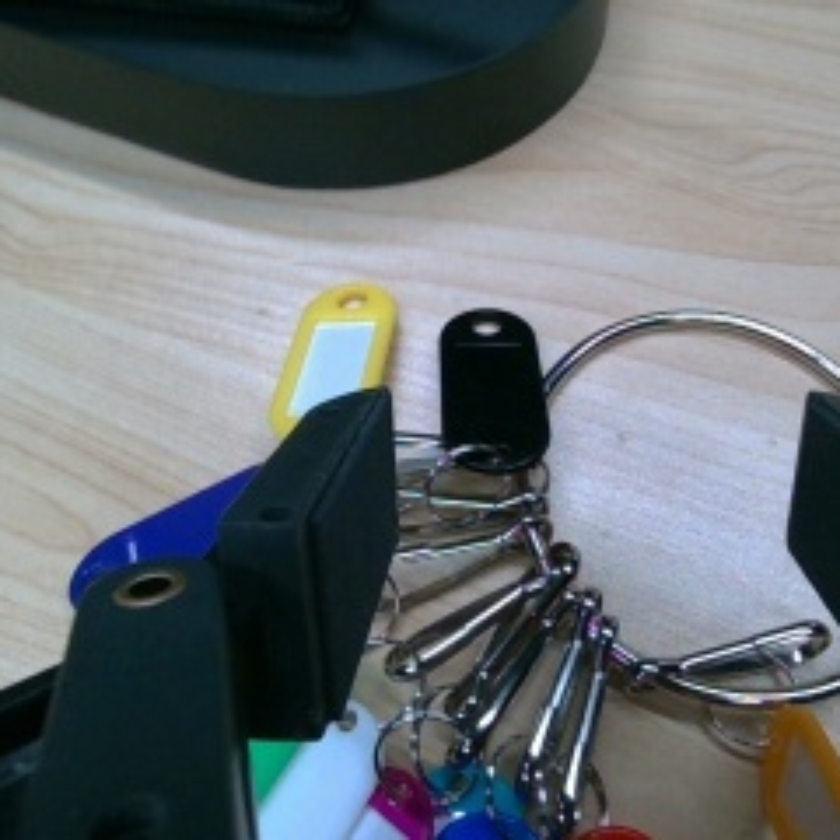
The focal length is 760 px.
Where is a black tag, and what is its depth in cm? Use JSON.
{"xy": [495, 425], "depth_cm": 15.0}
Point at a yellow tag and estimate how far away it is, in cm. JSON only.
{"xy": [348, 323], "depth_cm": 16.7}
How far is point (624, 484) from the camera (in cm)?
15.9
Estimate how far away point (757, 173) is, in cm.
20.0
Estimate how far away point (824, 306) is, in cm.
18.1
